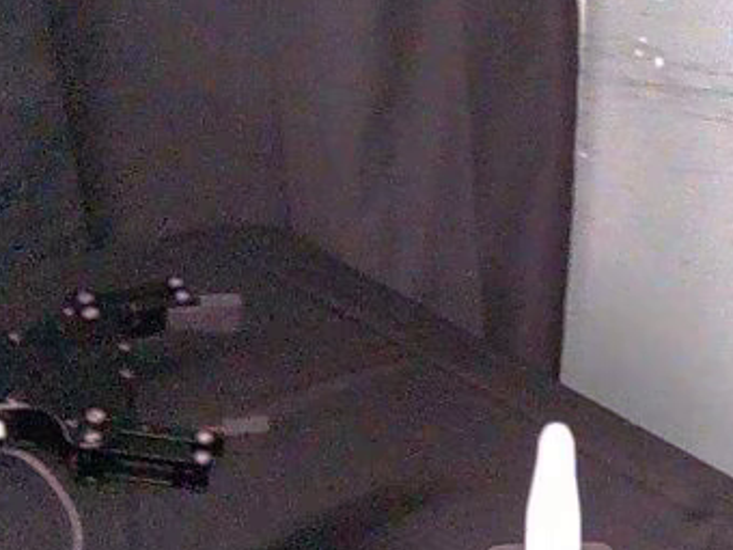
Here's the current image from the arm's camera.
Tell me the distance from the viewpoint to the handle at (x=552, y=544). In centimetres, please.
approx. 14.2 cm
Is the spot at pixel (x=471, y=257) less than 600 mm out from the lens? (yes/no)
no
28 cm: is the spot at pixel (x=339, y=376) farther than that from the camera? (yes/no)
yes
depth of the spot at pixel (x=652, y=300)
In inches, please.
approx. 34.3 in
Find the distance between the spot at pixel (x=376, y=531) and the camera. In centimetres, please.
approx. 45.4 cm
